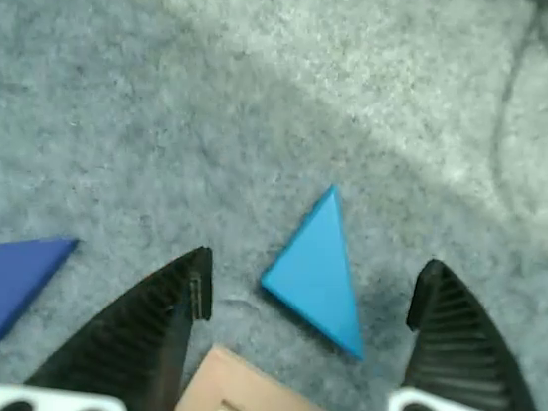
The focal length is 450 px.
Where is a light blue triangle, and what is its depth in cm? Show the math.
Pixel: (319, 261)
Edges: (261, 286), (350, 271)
Size in pixels = √((350 − 261)² + (286 − 271)²) = 90 px
Real size ≈ 2.5 cm
Depth = focal length × real size ÷ size in pixels = 450 × 2.5 ÷ 90 = 12.5 cm
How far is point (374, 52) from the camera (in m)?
0.143
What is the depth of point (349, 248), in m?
0.132
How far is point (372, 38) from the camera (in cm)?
14.4
